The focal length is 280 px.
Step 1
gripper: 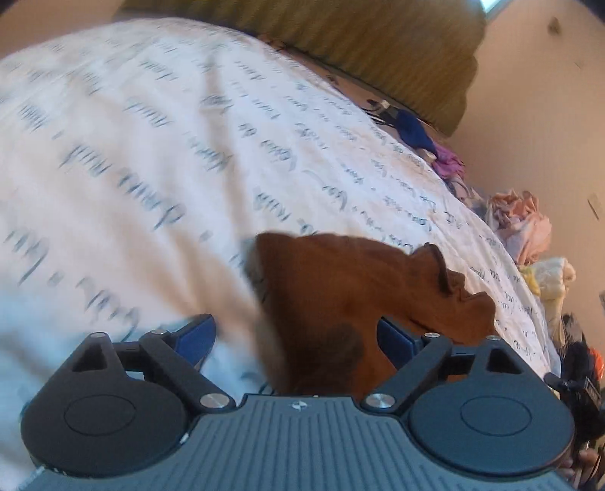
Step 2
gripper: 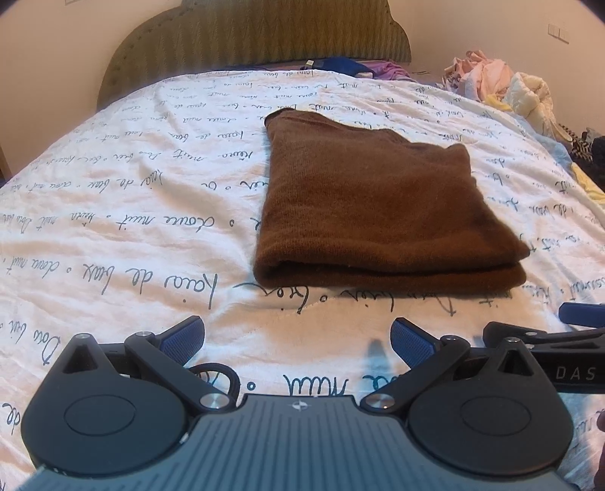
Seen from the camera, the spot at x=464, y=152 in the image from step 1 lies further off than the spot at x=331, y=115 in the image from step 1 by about 143 cm.
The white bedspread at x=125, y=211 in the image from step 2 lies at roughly 24 cm from the camera.
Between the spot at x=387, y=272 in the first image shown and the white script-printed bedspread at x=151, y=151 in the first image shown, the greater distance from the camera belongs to the spot at x=387, y=272 in the first image shown.
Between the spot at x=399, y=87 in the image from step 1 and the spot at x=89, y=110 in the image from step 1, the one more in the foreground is the spot at x=89, y=110 in the image from step 1.
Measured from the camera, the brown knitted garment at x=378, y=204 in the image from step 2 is 21 cm away.
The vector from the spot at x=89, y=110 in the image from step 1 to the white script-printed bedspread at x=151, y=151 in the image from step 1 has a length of 7 cm.
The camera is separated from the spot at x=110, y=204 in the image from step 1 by 13 cm.
